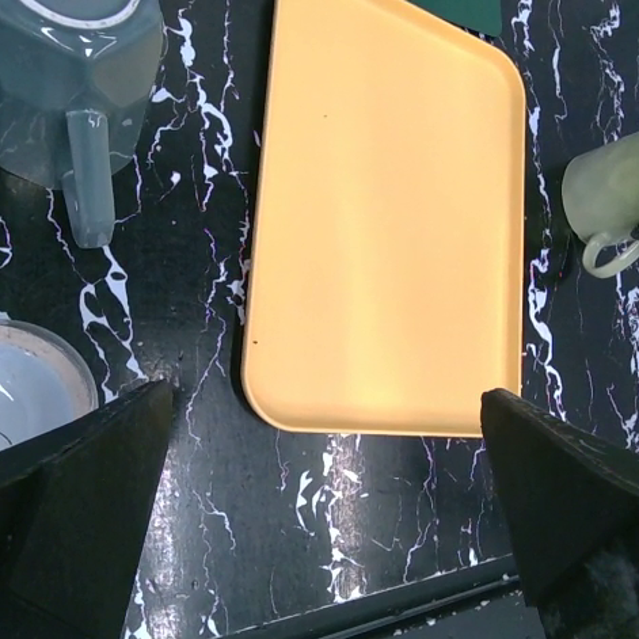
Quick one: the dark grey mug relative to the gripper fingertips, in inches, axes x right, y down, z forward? (-3.8, -4.3, 1.3)
